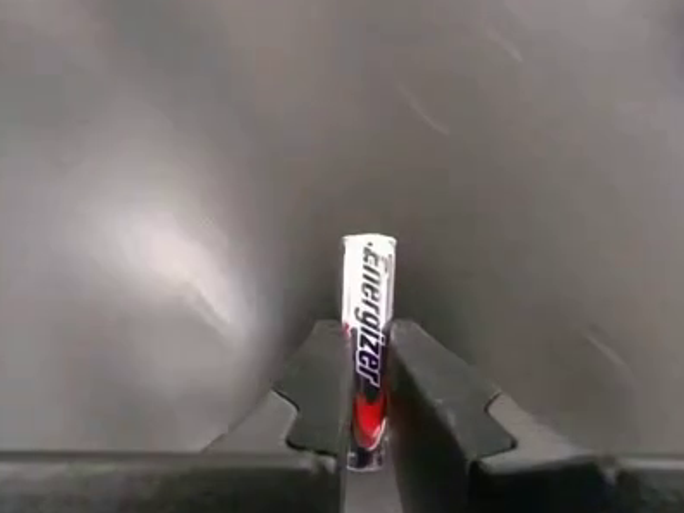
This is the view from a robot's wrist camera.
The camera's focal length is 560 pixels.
How far from the camera would you say the surface at (500,63) is, in mm?
112 mm.
How far from the camera would you say the surface at (387,78) is, in mm?
112 mm.
How far from the camera would you say the surface at (80,227) is, in mm?
109 mm.
